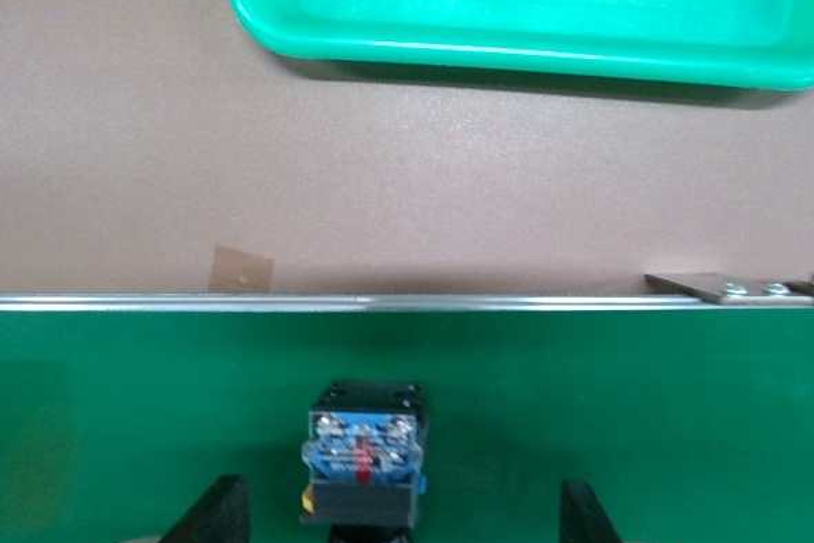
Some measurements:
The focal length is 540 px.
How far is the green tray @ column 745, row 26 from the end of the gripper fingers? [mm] That's about 232 millimeters.
